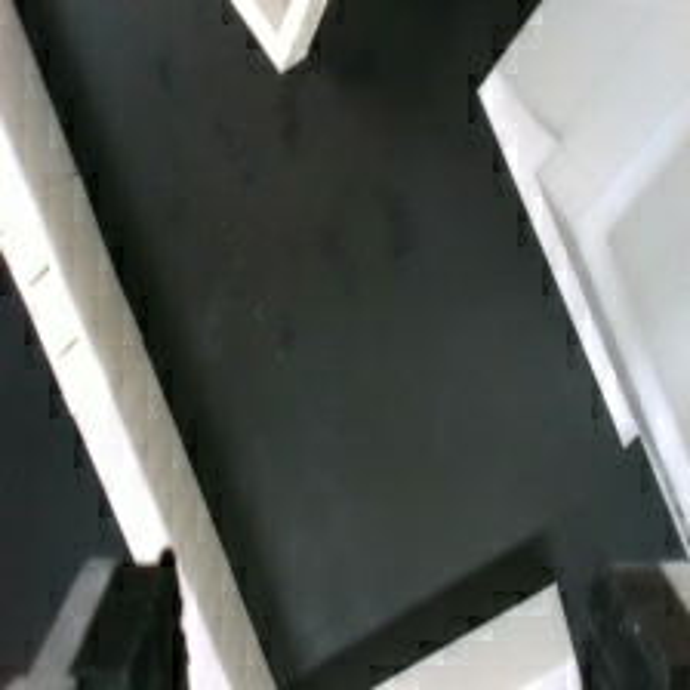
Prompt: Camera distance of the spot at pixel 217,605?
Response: 244 mm

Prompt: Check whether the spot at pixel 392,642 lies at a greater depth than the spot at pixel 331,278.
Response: yes

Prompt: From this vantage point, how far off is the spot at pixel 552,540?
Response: 239 mm

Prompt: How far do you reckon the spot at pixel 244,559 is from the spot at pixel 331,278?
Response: 100 mm

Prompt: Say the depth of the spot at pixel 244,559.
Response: 258 mm

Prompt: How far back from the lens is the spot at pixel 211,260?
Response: 225 mm

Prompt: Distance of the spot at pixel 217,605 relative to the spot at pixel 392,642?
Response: 92 mm

